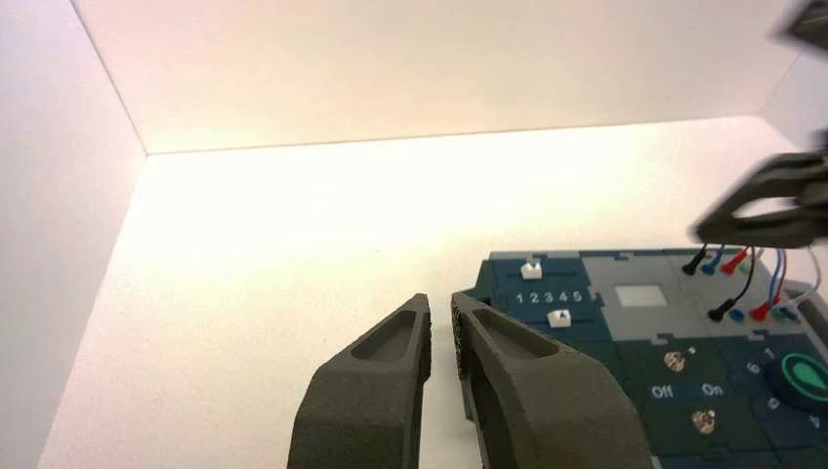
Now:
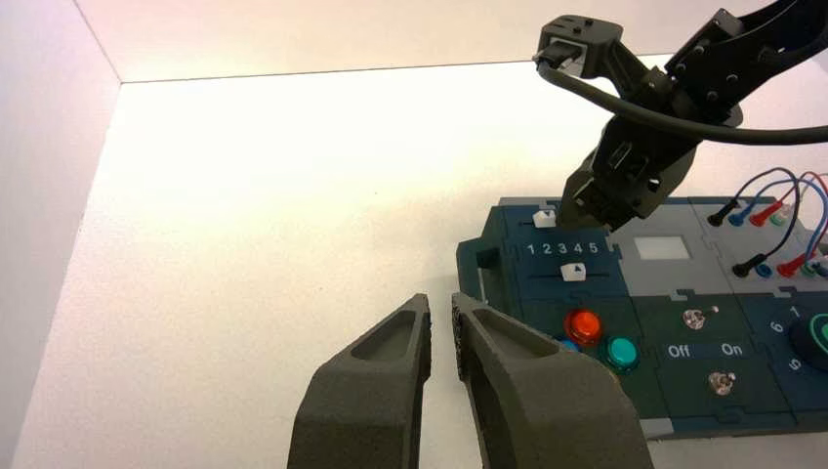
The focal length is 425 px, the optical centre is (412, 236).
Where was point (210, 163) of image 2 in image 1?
[224, 225]
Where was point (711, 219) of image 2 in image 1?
[685, 269]
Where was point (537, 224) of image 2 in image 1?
[524, 275]
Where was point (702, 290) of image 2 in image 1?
[681, 334]
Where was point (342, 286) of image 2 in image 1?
[345, 338]
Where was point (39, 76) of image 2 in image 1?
[81, 151]
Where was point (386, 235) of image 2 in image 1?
[386, 290]
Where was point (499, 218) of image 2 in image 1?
[490, 270]
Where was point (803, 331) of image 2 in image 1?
[777, 371]
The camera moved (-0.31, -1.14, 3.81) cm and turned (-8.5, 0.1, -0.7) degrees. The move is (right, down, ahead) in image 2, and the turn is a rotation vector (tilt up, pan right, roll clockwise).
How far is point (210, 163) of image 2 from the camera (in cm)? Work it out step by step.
Same point in image 1: (224, 225)
Lens distortion: small
With the camera's turn undone = (224, 225) rotated by (8.5, -0.1, 0.7) degrees = (221, 159)
Disparity in x = 221 − 210 = 11 px
Pixels from centre = 221 − 412 = -191 px
Depth = (focal length × move right − pixels from centre × move ahead) ÷ disparity = (425 × (-0.31) − (-191) × 3.81) ÷ 11 = (-131.75 − (-727.71)) ÷ 11 = 595.96 ÷ 11 = 54.2 cm
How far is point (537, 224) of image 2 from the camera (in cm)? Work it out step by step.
Same point in image 1: (524, 275)
Lens distortion: small
With the camera's turn undone = (524, 275) rotated by (8.5, -0.1, 0.7) degrees = (523, 213)
Disparity in x = 523 − 537 = -14 px
Pixels from centre = 523 − 412 = 111 px
Depth = (focal length × move right − pixels from centre × move ahead) ÷ disparity = (425 × (-0.31) − 111 × 3.81) ÷ (-14) = (-131.75 − 422.91) ÷ (-14) = -554.66 ÷ (-14) = 39.6 cm
